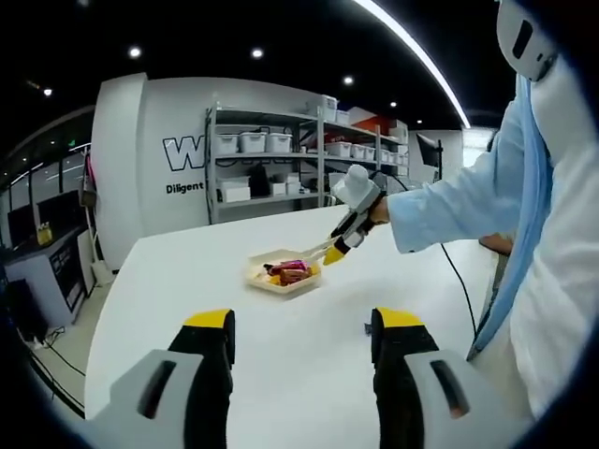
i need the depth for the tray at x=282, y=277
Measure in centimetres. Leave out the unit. 45.7
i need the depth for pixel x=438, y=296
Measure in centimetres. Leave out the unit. 38.8
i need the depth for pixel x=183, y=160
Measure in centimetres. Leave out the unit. 222.6
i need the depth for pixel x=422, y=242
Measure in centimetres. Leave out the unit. 33.8
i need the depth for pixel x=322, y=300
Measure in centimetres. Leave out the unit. 42.5
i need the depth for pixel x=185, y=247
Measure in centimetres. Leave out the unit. 72.4
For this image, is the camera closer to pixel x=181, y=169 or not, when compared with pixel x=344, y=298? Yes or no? no
